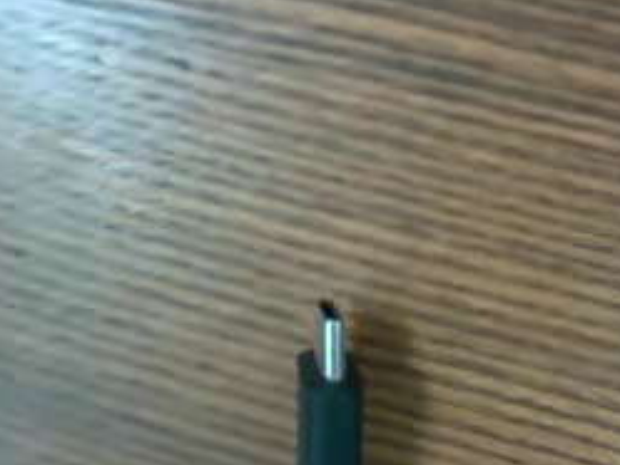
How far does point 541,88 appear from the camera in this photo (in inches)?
3.53

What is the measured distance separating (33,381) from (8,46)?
0.04 metres

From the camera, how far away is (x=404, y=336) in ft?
0.31

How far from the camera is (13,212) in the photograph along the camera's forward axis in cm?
10.0

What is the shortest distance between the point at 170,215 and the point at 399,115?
0.03 meters

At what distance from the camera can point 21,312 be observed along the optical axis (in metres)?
0.10

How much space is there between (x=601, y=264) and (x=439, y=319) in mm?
19

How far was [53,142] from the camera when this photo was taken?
98mm

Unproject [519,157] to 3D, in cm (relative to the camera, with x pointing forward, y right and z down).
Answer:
(9.0, 2.3, -0.8)

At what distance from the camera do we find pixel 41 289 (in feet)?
0.33

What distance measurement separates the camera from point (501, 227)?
0.299 ft

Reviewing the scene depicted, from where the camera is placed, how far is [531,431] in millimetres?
92

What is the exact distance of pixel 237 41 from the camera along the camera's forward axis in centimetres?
9.4

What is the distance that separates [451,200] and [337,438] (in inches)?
1.17

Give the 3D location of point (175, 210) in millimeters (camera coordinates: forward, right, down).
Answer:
(97, -16, -3)

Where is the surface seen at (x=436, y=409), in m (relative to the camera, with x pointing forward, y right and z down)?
(0.094, 0.015, 0.021)
